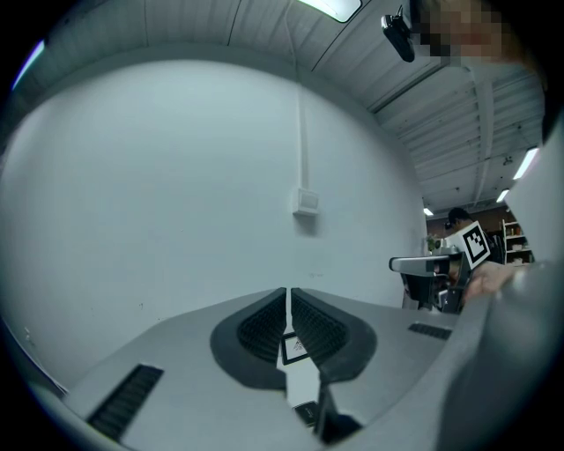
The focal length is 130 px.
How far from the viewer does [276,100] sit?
0.520m

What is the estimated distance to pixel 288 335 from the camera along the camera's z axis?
0.393 meters

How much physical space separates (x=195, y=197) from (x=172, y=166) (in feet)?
0.445

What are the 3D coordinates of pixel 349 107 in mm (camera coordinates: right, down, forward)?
(537, -950, 809)

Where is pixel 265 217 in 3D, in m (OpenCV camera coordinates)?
(-0.058, -0.024, 0.432)

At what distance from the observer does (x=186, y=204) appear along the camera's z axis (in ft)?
1.115

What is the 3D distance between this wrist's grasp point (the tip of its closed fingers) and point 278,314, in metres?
0.027

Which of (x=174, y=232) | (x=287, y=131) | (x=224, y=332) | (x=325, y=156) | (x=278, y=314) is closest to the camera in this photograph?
(x=224, y=332)

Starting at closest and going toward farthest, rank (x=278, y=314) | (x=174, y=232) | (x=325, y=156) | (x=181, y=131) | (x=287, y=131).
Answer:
(x=278, y=314) < (x=174, y=232) < (x=181, y=131) < (x=287, y=131) < (x=325, y=156)

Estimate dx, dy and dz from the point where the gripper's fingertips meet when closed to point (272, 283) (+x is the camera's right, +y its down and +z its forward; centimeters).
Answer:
(-4.2, 13.9, 30.2)

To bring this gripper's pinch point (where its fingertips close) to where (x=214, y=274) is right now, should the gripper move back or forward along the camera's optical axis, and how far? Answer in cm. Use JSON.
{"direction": "forward", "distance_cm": 23.9}

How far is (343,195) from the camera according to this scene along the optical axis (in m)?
0.591

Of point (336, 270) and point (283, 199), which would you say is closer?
point (283, 199)

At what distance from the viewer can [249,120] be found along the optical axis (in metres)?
0.451

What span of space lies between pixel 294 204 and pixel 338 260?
0.306 metres

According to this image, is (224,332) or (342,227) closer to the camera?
(224,332)

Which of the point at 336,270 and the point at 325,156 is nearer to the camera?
the point at 336,270

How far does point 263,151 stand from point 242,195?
194 mm

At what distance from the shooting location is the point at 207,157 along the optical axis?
1.236ft

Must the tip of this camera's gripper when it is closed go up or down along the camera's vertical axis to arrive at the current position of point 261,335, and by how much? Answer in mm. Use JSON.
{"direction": "down", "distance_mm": 18}

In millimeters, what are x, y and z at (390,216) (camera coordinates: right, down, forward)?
(743, -57, 776)

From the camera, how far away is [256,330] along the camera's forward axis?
6.7cm

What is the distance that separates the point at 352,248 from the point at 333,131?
651 mm

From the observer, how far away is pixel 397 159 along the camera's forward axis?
3.382ft

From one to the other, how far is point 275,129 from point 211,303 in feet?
2.236

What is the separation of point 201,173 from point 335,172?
0.563 m

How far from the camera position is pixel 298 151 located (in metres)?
0.519
